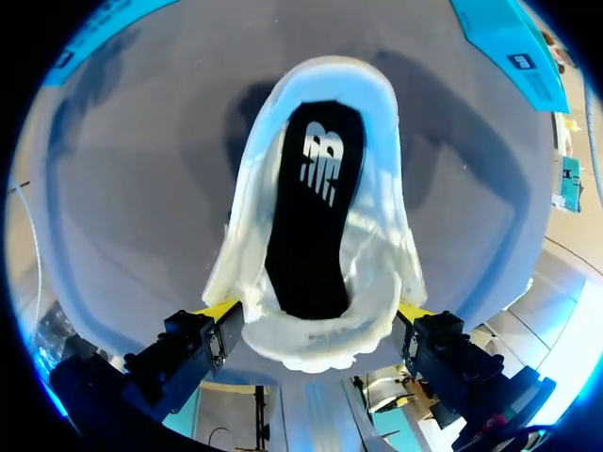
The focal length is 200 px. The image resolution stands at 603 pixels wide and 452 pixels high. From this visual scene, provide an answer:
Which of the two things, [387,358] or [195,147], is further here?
[387,358]

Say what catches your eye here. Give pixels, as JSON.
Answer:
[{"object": "shoe", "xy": [377, 226]}]

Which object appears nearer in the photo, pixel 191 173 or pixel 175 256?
pixel 191 173

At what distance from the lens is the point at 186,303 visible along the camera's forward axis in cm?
20.1

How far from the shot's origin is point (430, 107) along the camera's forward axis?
168 millimetres

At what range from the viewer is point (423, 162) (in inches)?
7.50

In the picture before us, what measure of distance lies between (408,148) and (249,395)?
7.916ft

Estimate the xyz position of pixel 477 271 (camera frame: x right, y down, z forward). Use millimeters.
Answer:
(312, 77, 282)

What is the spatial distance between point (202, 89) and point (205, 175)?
8.8 centimetres

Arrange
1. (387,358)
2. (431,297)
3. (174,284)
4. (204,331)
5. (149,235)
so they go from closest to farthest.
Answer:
(204,331) < (149,235) < (174,284) < (431,297) < (387,358)

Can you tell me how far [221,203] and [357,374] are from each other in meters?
0.386

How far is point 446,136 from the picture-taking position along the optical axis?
0.601 ft

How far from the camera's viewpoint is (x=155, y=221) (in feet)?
0.534

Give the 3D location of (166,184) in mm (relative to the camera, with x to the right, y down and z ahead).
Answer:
(-149, -47, 153)

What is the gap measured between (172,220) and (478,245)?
0.439 meters

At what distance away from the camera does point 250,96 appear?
5.59 inches

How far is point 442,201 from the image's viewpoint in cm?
21.3

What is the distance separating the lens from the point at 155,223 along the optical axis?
6.44 inches
